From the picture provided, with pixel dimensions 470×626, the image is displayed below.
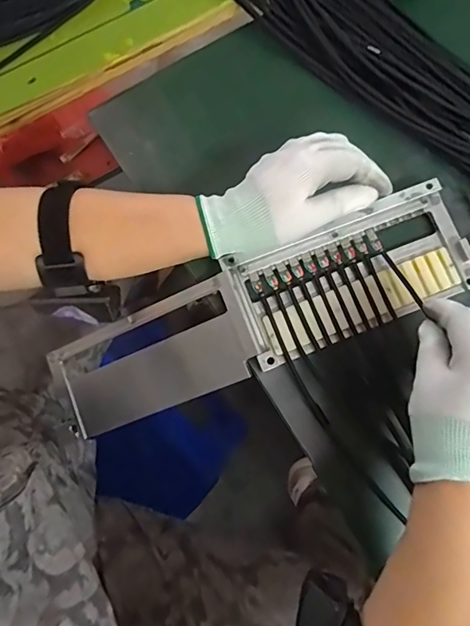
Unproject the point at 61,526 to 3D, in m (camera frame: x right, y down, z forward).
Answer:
(-0.123, 0.151, 0.331)

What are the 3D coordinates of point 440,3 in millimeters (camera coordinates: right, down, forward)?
(214, -321, 459)

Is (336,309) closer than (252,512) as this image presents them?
Yes

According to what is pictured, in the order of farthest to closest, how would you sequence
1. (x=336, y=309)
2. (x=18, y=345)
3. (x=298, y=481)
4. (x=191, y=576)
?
(x=298, y=481) → (x=18, y=345) → (x=191, y=576) → (x=336, y=309)

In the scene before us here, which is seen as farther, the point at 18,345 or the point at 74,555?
the point at 18,345

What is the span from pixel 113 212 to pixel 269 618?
34.3cm

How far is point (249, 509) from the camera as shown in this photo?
2.884 feet

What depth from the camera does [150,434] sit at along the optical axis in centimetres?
68.4

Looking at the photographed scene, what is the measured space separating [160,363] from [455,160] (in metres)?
0.319

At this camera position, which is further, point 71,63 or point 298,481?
point 298,481

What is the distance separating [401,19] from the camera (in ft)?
1.352

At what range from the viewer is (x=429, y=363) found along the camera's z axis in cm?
32.3

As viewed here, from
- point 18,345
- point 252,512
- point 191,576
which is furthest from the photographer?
point 252,512

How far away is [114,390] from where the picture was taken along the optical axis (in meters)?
0.414

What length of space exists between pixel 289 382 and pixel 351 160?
18.3 centimetres

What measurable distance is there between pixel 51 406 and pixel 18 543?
0.262 metres

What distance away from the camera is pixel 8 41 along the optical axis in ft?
1.276

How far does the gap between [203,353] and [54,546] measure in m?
0.170

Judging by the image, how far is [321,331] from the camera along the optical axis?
38.1cm

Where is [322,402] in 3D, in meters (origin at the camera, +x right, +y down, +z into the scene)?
(0.071, 0.072, 0.375)

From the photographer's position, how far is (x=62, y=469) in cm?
43.2

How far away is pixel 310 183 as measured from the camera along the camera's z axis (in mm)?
340
